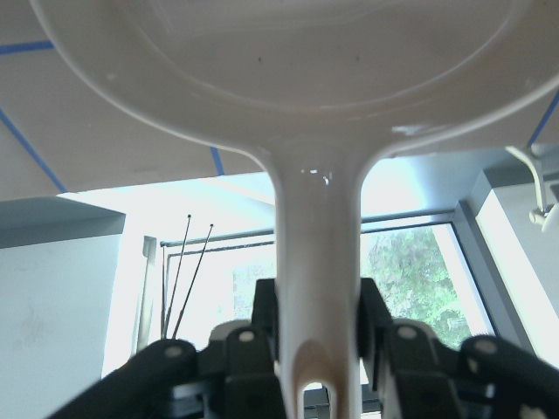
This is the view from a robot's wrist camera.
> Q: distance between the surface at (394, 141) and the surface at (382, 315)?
6.3 centimeters
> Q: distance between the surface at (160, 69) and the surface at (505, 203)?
204.4 centimeters
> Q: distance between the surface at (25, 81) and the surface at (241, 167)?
29.1 centimeters
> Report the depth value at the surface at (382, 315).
12.5 centimeters
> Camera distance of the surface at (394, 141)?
14.9 centimeters
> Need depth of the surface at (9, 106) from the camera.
48.0 centimeters
